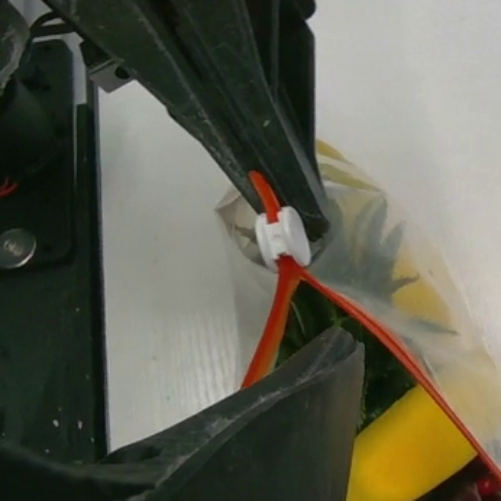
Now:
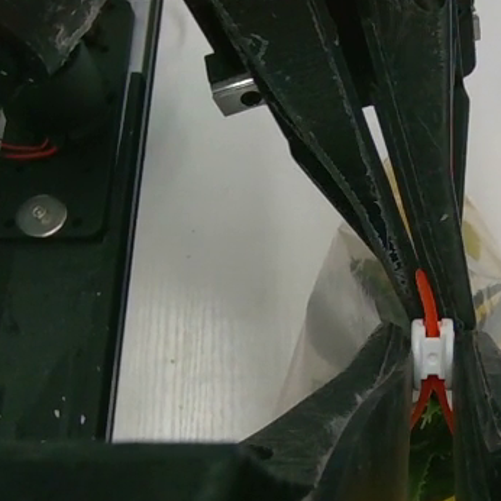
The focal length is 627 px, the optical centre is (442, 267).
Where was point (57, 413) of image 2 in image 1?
[56, 423]
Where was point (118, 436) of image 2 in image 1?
[113, 435]
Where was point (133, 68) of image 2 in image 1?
[78, 101]
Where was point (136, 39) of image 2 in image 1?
[77, 75]
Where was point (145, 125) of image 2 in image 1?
[97, 150]
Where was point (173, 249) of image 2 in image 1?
[139, 257]
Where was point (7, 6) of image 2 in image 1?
out of view
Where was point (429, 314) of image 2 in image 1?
moved
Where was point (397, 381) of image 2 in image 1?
on the gripper
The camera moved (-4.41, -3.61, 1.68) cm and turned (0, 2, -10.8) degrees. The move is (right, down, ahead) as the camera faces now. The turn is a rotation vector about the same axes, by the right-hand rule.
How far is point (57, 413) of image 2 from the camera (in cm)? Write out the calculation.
In image 1: (56, 423)
Lens distortion: too large to triangulate
Depth by eye: about 36.1 cm
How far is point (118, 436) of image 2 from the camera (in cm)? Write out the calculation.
In image 1: (113, 435)
Lens distortion: small
Without the rotation = (113, 435) rotated by (0, -2, 10.8) degrees = (58, 370)
Disparity in y = 370 - 436 = -66 px
Pixels from centre = 370 - 267 = 103 px
Depth = (focal length * move down - pixels from centre * move ahead) / disparity = (627 * (-3.61) - 103 * 1.68) / (-66) = (-2263.47 - 173.04) / (-66) = -2436.51 / (-66) = 36.9 cm
